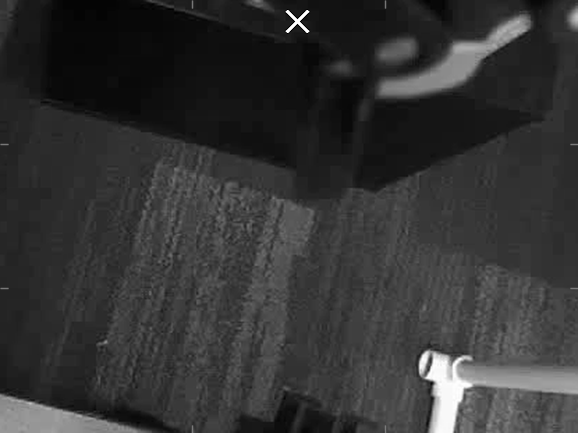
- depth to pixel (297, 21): 10.7 centimeters
